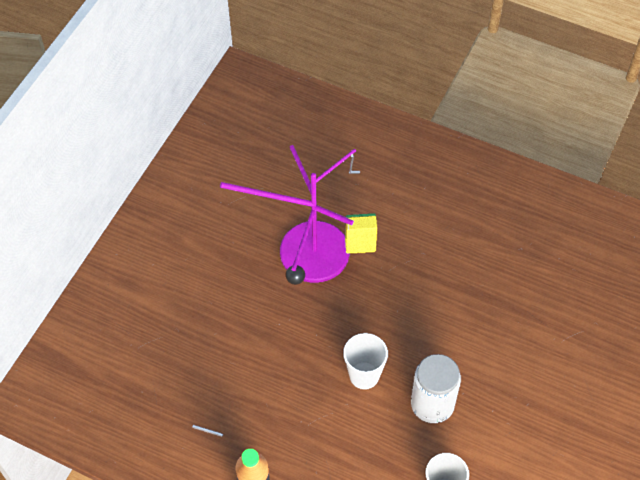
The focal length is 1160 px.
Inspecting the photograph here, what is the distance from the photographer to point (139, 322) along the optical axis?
2427 millimetres

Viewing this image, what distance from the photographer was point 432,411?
7.389ft

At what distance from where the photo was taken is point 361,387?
2.339m

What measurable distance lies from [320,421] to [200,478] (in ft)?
0.856

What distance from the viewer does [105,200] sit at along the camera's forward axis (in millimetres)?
2493

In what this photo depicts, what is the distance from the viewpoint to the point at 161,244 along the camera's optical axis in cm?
252.6

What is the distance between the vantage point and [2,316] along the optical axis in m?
2.256

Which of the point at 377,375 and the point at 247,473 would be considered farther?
the point at 377,375

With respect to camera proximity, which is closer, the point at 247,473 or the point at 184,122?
the point at 247,473

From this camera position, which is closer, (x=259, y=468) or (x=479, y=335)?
(x=259, y=468)

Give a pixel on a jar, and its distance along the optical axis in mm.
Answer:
(435, 388), 2186 mm

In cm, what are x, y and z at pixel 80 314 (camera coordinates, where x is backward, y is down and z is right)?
(-243.8, 15.7, -50.3)

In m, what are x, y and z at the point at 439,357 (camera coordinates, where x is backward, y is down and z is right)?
(-2.219, 0.225, 0.229)

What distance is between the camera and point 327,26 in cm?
367.6

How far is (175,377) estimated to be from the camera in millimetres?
2361

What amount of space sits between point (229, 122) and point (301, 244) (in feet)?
1.679

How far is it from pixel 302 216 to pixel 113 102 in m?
0.490

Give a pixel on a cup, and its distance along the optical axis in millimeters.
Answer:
(365, 359), 2363 millimeters

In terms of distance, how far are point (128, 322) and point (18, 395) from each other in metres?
0.266
